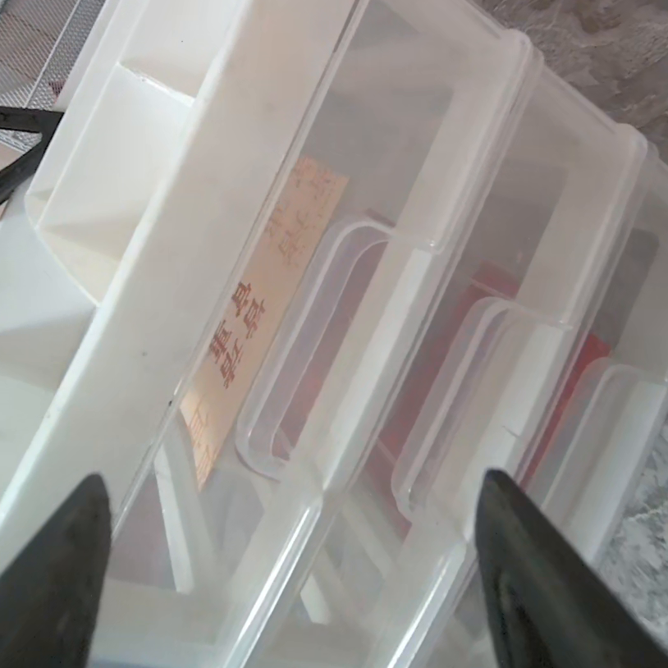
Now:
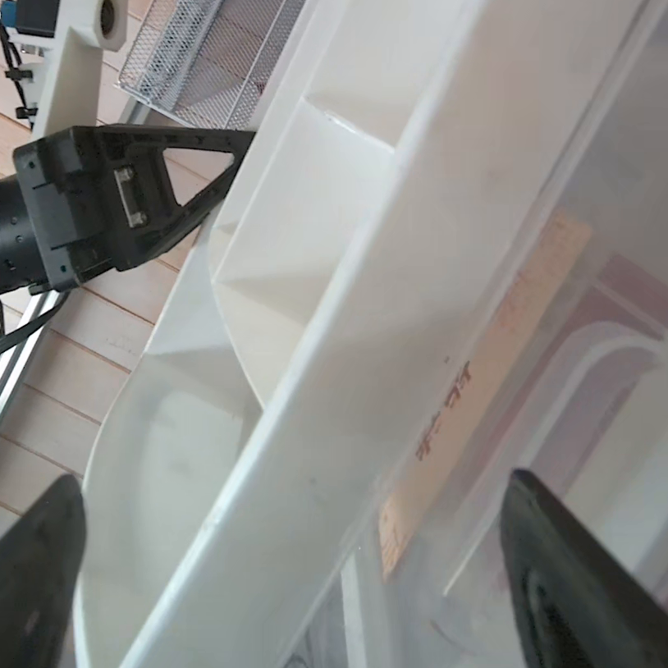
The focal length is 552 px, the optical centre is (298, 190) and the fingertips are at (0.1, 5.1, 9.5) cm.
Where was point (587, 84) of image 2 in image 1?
[326, 49]
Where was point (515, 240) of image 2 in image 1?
[284, 158]
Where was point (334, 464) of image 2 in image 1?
[161, 338]
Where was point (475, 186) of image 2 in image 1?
[257, 112]
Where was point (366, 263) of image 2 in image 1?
[179, 177]
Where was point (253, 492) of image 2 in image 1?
[93, 373]
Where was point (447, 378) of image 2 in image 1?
[235, 289]
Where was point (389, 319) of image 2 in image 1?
[197, 217]
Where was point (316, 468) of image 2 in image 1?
[146, 343]
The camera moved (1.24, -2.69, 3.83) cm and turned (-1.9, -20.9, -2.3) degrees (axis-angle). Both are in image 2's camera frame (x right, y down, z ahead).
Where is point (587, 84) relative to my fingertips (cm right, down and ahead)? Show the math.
Match in image 1: (326, 49)
Lens distortion: small, but non-square pixels can throw off triangulation
Depth by eye: about 10.4 cm
Right of the camera = (x - centre x) * depth / focal length = (587 - 298) * 10.4 / 552 = 5.4 cm
Down from the camera = (y - centre y) * depth / focal length = (84 - 190) * 10.4 / 552 = -2.0 cm
From the fingertips = (right, down, depth) - fingertips = (5.4, -2.0, 10.4) - (0.1, 5.1, 9.5) = (5.3, -7.1, 0.9) cm
Between the fingers? no
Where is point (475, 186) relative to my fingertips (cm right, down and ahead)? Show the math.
Match in image 1: (257, 112)
Lens distortion: small
Corrected for the turn = (257, 112) rotated by (1.9, 20.9, 2.3) degrees = (467, 92)
Disparity in y = 92 - 186 = -94 px
Pixels from centre = 92 - 190 = -98 px
Depth = (focal length * move down - pixels from centre * move ahead) / disparity = (552 * (-2.69) - (-98) * 3.83) / (-94) = (-1484.88 - (-375.34)) / (-94) = -1109.54 / (-94) = 11.8 cm
Right of the camera = (x - centre x) * depth / focal length = (475 - 298) * 11.8 / 552 = 3.8 cm
Down from the camera = (y - centre y) * depth / focal length = (186 - 190) * 11.8 / 552 = -0.1 cm
From the fingertips = (right, down, depth) - fingertips = (3.8, -0.1, 11.8) - (0.1, 5.1, 9.5) = (3.7, -5.2, 2.3) cm
Between the fingers? no
